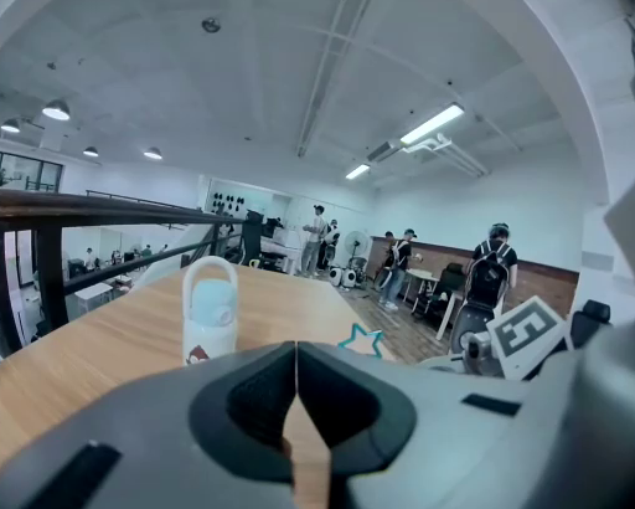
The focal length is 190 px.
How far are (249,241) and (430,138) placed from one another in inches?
117.38

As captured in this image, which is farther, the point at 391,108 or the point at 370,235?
the point at 370,235

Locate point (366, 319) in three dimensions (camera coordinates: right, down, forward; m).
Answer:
(0.730, 0.960, 2.668)

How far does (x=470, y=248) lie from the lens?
2.821 meters

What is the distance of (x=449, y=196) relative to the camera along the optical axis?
3324mm

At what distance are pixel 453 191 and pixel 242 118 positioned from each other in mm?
4955

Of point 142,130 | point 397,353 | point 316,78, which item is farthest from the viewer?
point 142,130

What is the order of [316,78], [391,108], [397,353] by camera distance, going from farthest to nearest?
[391,108]
[316,78]
[397,353]

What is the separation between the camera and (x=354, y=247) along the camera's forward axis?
5.058m

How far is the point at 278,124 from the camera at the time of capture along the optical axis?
3.822m

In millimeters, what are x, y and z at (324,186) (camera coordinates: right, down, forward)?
(214, -1931, 5150)

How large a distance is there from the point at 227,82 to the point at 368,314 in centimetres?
483.0

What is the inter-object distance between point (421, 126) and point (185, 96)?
14.853 ft

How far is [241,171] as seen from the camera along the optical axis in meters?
4.615

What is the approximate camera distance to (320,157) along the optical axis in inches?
199.41

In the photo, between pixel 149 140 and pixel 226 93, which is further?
pixel 149 140

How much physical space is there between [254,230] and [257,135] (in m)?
3.811

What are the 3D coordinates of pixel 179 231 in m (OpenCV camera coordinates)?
(-3.367, -0.554, 3.833)

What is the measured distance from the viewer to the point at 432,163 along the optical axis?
11.183 ft

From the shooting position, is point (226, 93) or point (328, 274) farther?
point (328, 274)

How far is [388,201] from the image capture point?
16.513 ft

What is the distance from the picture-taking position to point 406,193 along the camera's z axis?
14.753ft

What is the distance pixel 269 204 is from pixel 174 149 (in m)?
3.138
